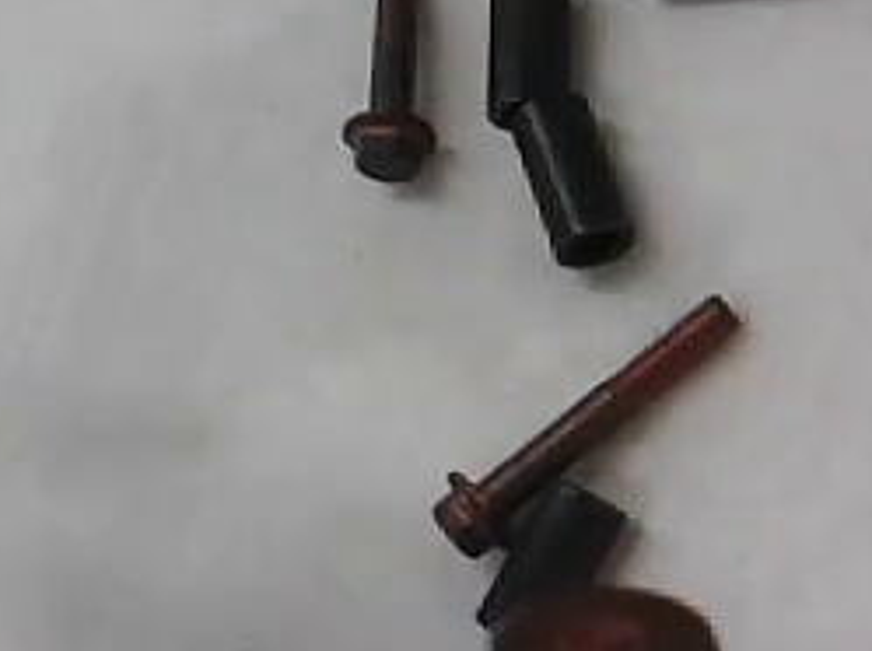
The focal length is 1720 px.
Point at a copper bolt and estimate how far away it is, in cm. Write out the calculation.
Location: (478, 505)
Edge pixels: (450, 533), (714, 298)
Size in the image = sqrt((714 - 450)^2 + (533 - 298)^2) = 353 px
Actual size: about 6.8 cm
Depth = focal length * actual size / size in the image = 1720 * 6.8 / 353 = 33.1 cm
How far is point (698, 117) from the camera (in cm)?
34.2
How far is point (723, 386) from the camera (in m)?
0.331
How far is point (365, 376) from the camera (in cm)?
36.2
